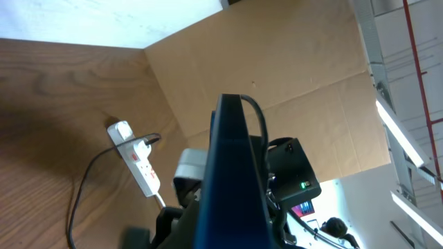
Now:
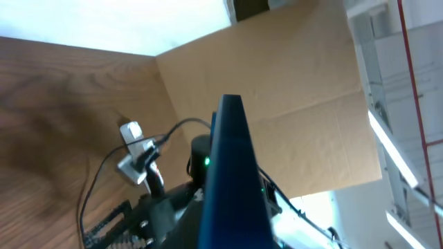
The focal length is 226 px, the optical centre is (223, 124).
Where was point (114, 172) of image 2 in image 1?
[102, 179]
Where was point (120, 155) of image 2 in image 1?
[109, 159]
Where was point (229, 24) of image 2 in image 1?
[220, 8]
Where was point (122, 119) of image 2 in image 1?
[110, 119]
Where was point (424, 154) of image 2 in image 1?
[429, 132]
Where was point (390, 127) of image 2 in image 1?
[392, 107]
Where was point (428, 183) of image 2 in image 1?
[434, 161]
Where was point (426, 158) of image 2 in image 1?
[430, 136]
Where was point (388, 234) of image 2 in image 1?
[393, 215]
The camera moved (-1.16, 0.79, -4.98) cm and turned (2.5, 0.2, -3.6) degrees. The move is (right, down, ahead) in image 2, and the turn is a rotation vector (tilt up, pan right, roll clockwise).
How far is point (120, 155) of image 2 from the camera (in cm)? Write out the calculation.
In image 1: (109, 159)
Lens distortion: small
Without the rotation = (109, 159) rotated by (-2.5, -0.2, 3.6) degrees = (105, 162)
Shift in x = 105 - 120 = -15 px
Pixels from centre = 105 - 223 = -118 px
Depth = (focal length · move right - pixels from centre · move ahead) / shift = (226 · (-1.16) - (-118) · (-4.98)) / (-15) = (-262.16 - 587.64) / (-15) = -849.8 / (-15) = 56.7 cm
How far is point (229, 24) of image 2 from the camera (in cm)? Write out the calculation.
In image 1: (220, 8)
Lens distortion: small
Without the rotation = (220, 8) rotated by (-2.5, -0.2, 3.6) degrees = (226, 20)
Shift in y = 20 - 24 = -4 px, too small to triangulate
Depth ≈ 87.0 cm
